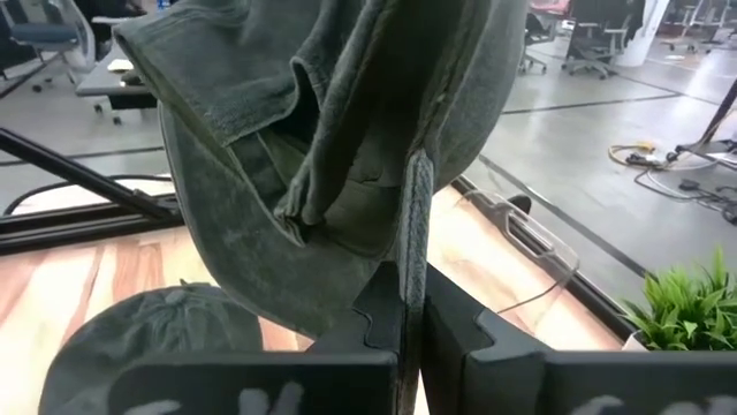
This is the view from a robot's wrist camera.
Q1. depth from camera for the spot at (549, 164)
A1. The z-distance from the camera to the spot at (549, 164) is 278.6 centimeters.

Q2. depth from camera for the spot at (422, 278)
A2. The z-distance from the camera to the spot at (422, 278) is 8.2 centimeters.

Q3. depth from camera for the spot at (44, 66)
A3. The z-distance from the camera to the spot at (44, 66) is 352.0 centimeters.

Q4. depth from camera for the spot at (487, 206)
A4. The z-distance from the camera to the spot at (487, 206) is 64.2 centimeters.

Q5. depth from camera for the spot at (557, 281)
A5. The z-distance from the camera to the spot at (557, 281) is 50.8 centimeters.

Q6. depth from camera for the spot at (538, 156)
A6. The z-distance from the camera to the spot at (538, 156) is 289.2 centimeters.

